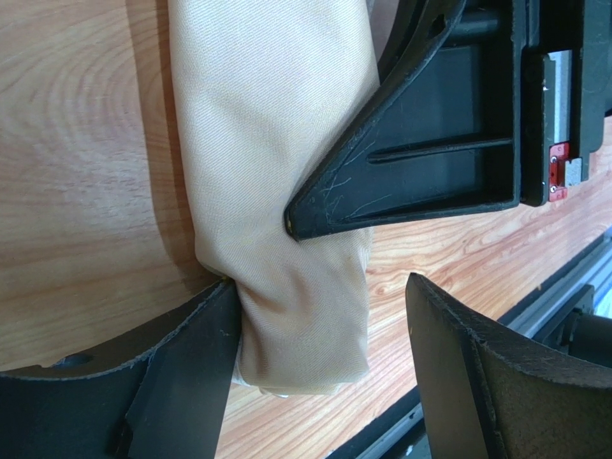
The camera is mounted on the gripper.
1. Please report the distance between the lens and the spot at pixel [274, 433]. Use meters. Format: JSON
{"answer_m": 0.18}
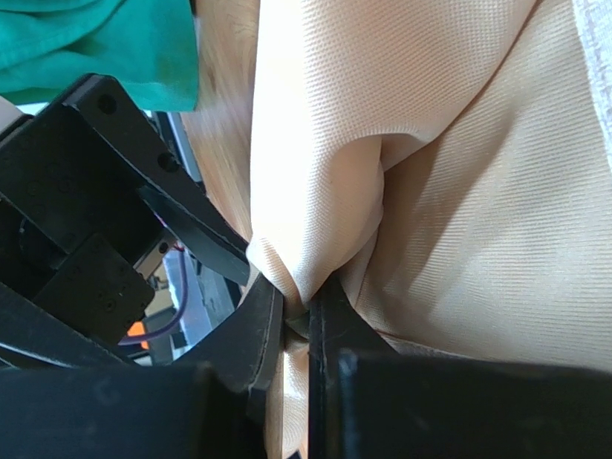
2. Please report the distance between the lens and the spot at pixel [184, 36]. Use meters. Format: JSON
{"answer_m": 0.28}
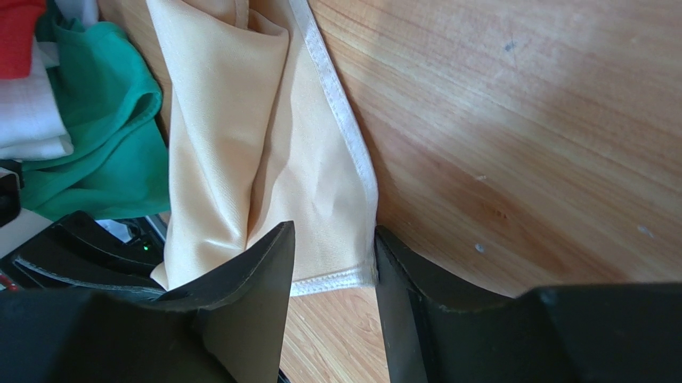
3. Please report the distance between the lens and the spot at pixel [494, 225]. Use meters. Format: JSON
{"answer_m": 0.11}
